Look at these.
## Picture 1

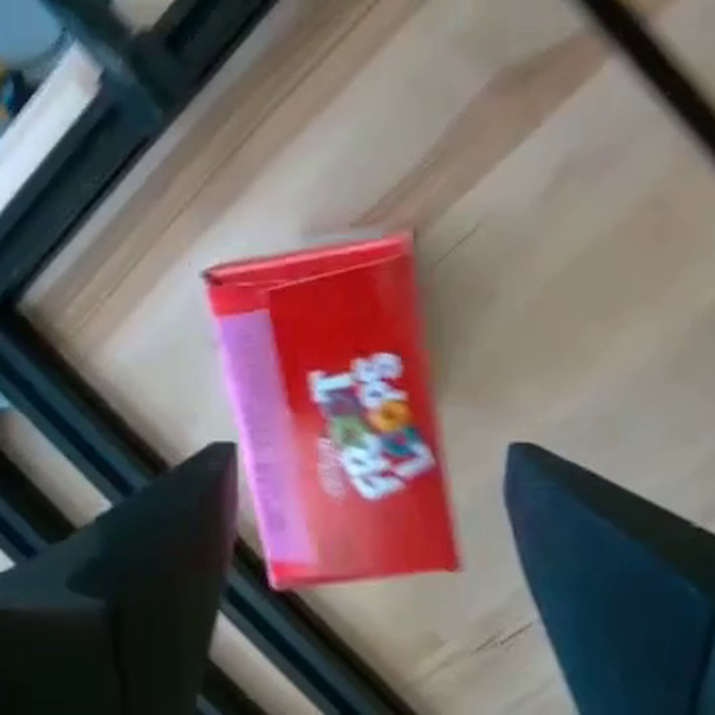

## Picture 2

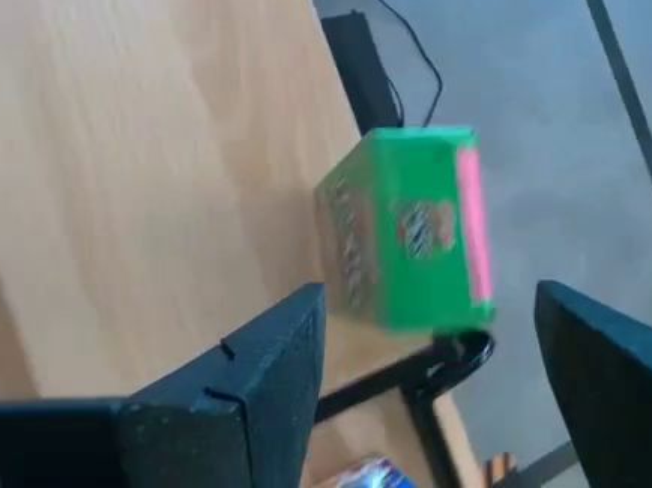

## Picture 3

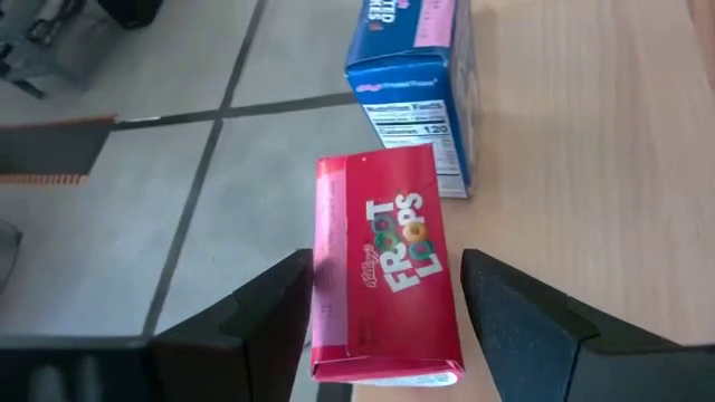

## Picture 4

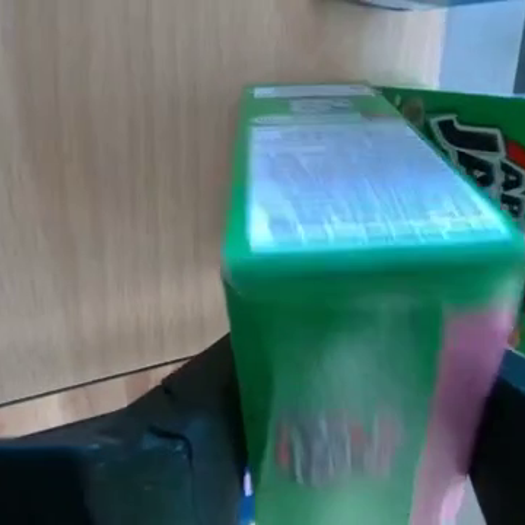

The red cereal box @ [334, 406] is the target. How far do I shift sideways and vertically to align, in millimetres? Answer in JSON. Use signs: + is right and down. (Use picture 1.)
{"right_mm": -8, "down_mm": -6}

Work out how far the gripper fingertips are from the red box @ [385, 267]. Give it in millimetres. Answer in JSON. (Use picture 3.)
{"answer_mm": 10}

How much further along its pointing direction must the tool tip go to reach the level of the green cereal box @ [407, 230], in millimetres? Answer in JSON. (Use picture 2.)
{"answer_mm": 62}

